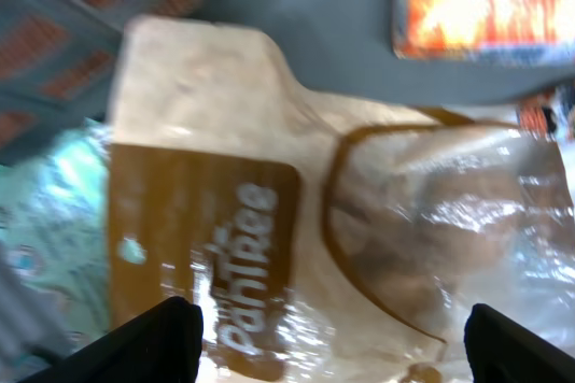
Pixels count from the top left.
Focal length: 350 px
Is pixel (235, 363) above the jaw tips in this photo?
No.

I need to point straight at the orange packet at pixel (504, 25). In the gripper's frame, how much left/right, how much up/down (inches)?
Go 2.4 inches right and 2.8 inches up.

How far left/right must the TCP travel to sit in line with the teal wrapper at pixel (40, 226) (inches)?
Looks like 4.0 inches left.

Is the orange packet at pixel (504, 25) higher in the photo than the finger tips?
Yes.

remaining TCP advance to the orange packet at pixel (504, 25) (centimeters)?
Approx. 6.6 centimeters.

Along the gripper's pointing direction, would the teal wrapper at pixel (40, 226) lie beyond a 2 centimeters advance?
Yes.

